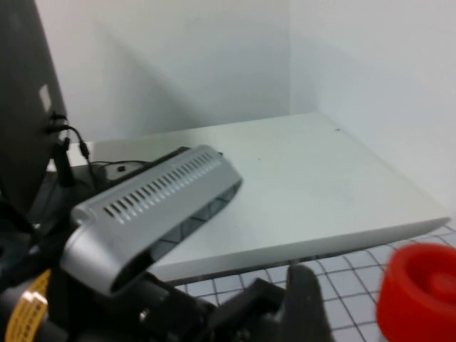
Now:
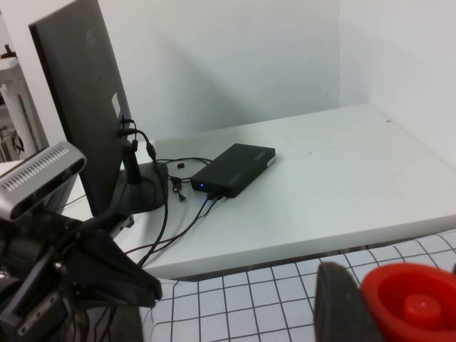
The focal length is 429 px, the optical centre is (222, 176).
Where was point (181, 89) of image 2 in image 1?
[125, 88]
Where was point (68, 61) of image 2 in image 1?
out of view
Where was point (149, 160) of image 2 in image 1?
[84, 161]
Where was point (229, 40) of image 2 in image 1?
[177, 40]
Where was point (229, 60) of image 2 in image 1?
[177, 61]
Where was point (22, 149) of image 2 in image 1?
out of view
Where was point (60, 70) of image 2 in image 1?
out of view
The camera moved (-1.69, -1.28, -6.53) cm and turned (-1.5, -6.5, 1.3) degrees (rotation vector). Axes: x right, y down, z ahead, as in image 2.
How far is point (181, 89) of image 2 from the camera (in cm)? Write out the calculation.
Match in image 1: (125, 88)
Lens distortion: small
With the camera's turn undone = (125, 88) rotated by (1.5, 6.5, -1.3) degrees = (173, 80)
Parallax in y = 80 − 89 = -9 px, too small to triangulate
Depth by eye ≈ 135.5 cm
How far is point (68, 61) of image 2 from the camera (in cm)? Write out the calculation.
Match in image 1: out of view, so can't triangulate
Depth by eye ≈ 64.4 cm
